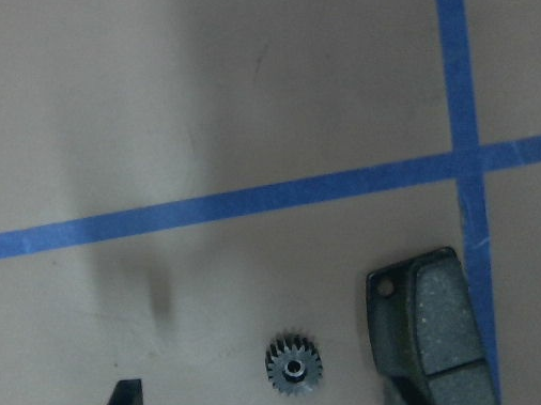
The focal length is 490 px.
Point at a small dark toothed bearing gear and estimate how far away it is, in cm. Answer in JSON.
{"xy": [292, 357], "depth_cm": 19.8}
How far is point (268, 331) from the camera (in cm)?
20.0
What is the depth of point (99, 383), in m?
0.204
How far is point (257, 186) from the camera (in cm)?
19.0
